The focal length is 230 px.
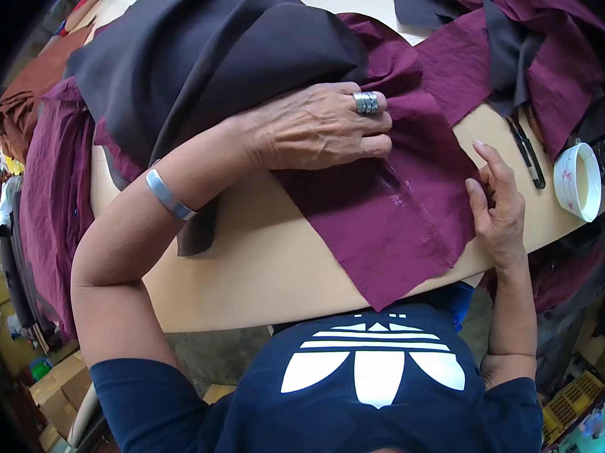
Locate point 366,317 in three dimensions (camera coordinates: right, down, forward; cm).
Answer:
(6.8, 9.8, 22.7)

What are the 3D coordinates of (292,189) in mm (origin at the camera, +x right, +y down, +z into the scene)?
(-10, -34, 215)

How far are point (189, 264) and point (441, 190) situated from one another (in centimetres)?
28.0

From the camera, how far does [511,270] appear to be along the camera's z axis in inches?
6.46

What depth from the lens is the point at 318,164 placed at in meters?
0.172

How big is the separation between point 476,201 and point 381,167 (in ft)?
0.329

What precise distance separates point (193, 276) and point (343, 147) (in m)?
0.214

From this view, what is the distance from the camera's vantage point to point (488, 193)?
17.0 cm

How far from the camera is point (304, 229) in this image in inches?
8.84

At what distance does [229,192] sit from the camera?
0.716 feet

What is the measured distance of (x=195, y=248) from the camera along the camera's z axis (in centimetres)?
23.5

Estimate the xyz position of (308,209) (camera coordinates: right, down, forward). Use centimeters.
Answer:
(0.5, -1.7, 22.0)

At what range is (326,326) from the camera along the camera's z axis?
0.727ft

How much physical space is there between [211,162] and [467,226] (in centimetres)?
24.5

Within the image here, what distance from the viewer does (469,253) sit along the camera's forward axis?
20.1 cm

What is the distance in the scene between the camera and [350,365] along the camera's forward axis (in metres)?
0.174
